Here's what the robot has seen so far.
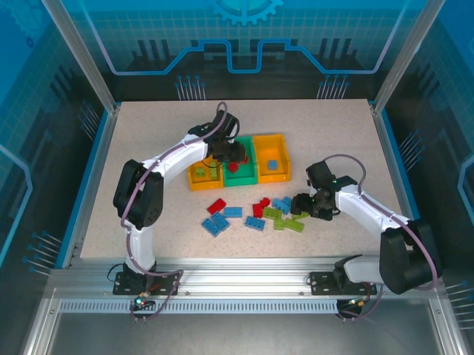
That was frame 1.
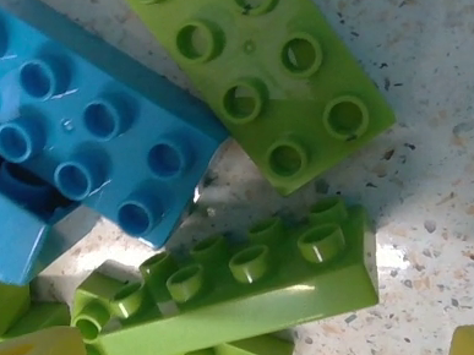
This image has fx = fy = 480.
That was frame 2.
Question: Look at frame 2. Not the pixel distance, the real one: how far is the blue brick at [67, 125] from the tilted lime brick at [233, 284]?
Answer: ~51 mm

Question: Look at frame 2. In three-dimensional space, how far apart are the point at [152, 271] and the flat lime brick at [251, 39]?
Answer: ~64 mm

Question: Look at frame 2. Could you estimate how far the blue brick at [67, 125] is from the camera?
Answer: ~109 mm

